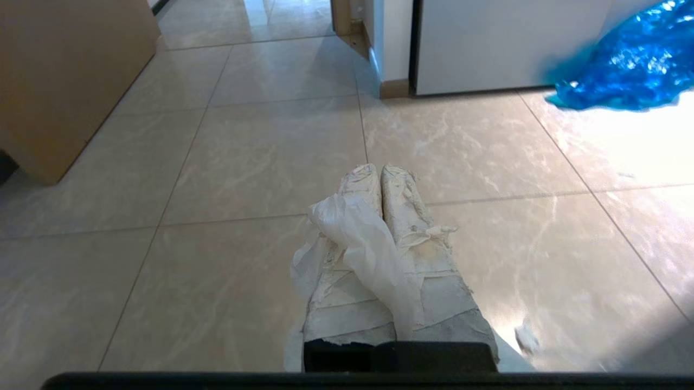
[request] Seen from the camera, which is farther off, the spot at pixel (545, 20) or the spot at pixel (100, 34)? Tell me briefly.
[reply] the spot at pixel (100, 34)
[request] How far does the spot at pixel (43, 130) lie from the point of view of this shot, in cm? Tell me briefly.
[reply] I'd say 110.9 centimetres.
[request] From the camera, how far is the spot at pixel (578, 356), in cm? Tell me briefly.
[reply] 69.1 centimetres.
[request] The spot at pixel (454, 44) is how far from the camera, in cm? Tell me briefly.
[reply] Estimated at 120.3 centimetres.
[request] Find the depth of the spot at pixel (277, 150). Use cm. Tell me briefly.
[reply] It's roughly 119.5 centimetres from the lens.
[request] Depth to the spot at pixel (608, 163), please. Use cm. Tell me briefly.
[reply] About 105.8 centimetres from the camera.
